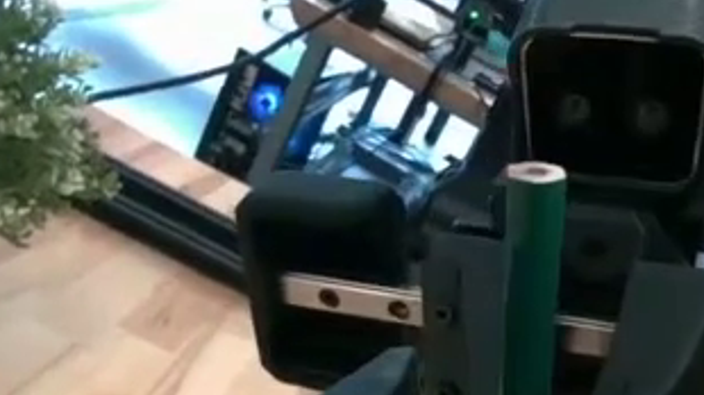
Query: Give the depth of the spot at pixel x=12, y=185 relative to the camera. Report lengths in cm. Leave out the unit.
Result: 41.3
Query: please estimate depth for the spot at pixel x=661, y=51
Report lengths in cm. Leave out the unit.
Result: 15.6
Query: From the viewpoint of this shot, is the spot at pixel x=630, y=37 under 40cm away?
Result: yep
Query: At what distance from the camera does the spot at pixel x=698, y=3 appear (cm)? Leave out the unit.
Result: 15.5
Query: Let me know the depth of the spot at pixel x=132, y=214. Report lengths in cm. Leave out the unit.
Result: 64.8
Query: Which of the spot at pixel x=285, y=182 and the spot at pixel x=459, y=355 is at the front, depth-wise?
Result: spot at pixel x=459, y=355
